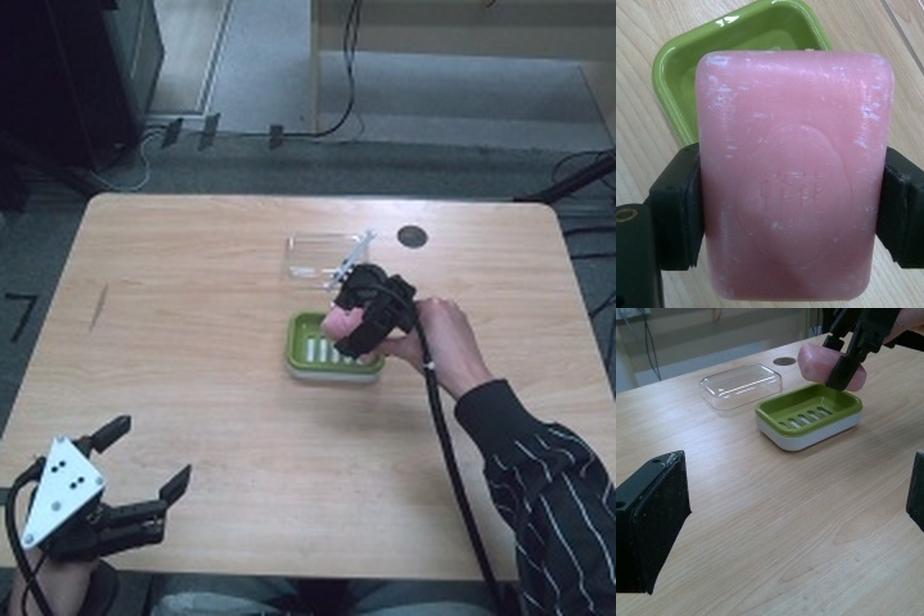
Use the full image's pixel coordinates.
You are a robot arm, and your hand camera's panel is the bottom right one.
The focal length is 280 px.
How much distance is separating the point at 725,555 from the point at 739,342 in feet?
4.716

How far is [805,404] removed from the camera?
0.404m

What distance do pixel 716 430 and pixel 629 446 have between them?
12.3cm

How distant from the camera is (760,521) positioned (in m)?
0.276

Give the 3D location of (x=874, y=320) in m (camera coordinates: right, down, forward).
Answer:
(0.101, -0.138, 0.269)

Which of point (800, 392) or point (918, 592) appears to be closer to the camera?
point (918, 592)

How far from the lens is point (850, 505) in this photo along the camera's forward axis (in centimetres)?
28.3

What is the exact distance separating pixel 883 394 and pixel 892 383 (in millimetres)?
47

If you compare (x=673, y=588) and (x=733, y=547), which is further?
(x=733, y=547)

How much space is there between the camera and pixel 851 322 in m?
0.341

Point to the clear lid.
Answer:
(739, 385)

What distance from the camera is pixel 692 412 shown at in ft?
1.459

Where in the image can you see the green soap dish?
(809, 416)

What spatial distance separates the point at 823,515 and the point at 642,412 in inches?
13.68

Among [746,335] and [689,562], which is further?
[746,335]

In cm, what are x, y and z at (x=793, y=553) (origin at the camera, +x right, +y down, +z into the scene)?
(2.1, 8.1, 24.7)

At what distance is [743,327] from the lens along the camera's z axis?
1455mm

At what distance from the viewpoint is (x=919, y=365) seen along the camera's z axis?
0.524 m

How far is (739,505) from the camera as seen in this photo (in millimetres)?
294
